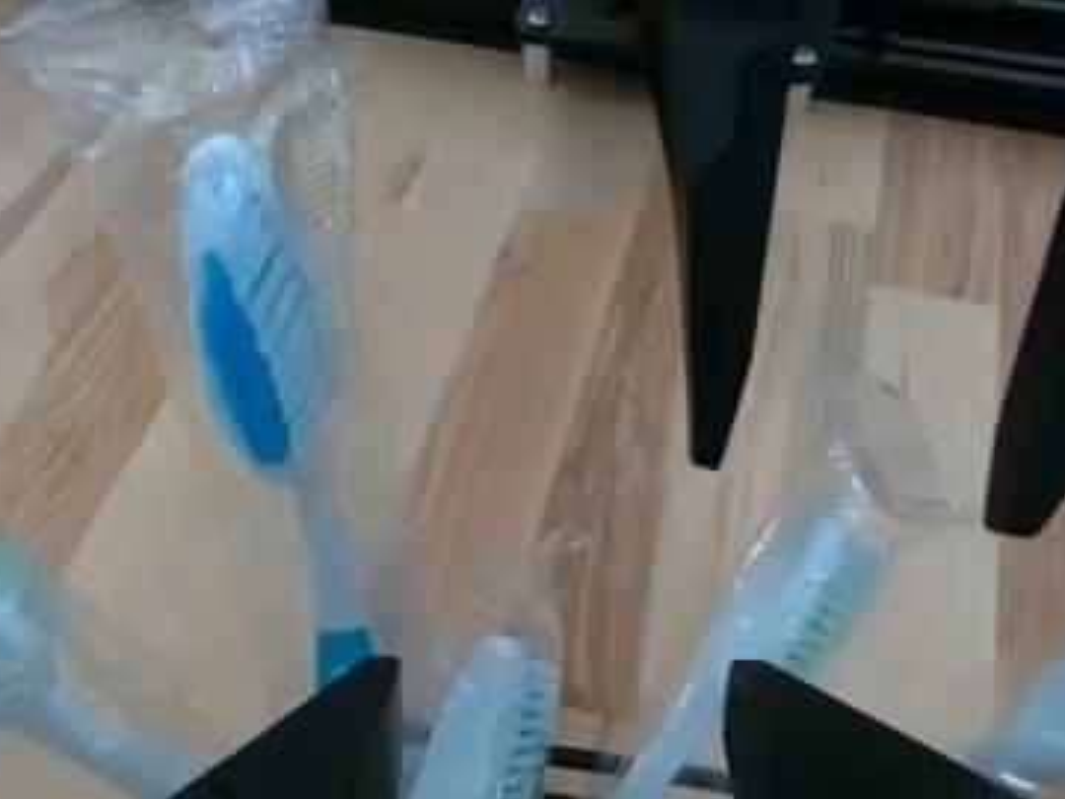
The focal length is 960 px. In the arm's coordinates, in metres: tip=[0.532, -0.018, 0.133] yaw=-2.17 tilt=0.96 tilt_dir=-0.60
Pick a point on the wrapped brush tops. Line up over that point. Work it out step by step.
Wrapped brush tops: at (489, 750)
Going straight down, the gripper lands at: (550, 787)
Gap right in the picture ≈ -0.008 m
Gap up in the picture ≈ 0.003 m
Picture right, in the arm's axes = (cos(yaw), sin(yaw)) = (cos(-2.17), sin(-2.17)) = (-0.564, -0.826)
Picture up, in the arm's axes = (-sin(yaw), cos(yaw)) = (0.826, -0.564)
Move = gap right · picture right + gap up · picture up = -0.008 · (-0.564, -0.826) + 0.003 · (0.826, -0.564) = (0.007, 0.005) m
New position = tip + move = (0.532, -0.018) + (0.007, 0.005) = (0.539, -0.013) m
Distance to move = √(0.007² + 0.005²) = 0.009 m
Lined up before the move (within 0.02 m)? 0.009 < 0.02, so yes
